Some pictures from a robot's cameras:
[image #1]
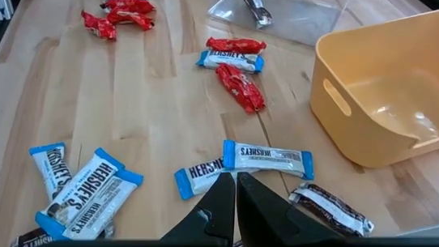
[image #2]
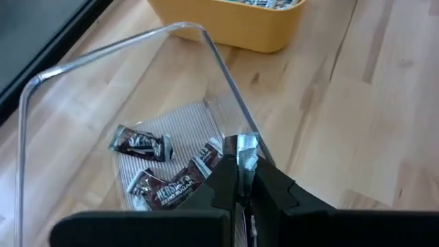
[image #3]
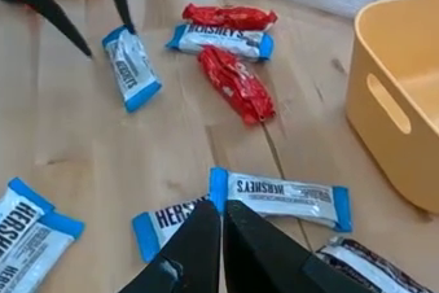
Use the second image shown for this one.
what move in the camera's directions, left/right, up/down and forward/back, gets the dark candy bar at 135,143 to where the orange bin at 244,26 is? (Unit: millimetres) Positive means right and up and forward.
119, 129, 6
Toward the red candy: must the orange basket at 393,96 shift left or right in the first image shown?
left
